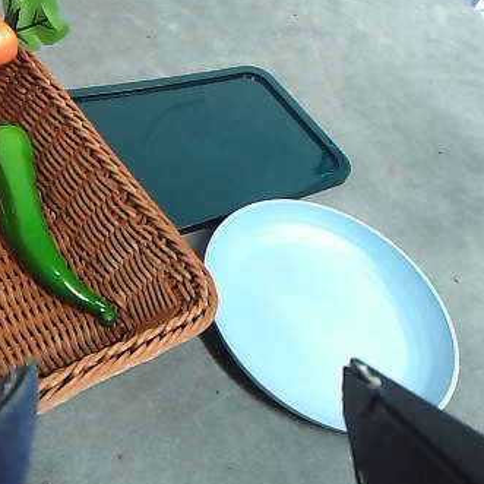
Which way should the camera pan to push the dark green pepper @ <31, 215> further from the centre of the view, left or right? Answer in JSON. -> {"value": "right"}
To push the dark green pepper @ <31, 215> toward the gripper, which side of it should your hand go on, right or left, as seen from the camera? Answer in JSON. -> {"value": "left"}
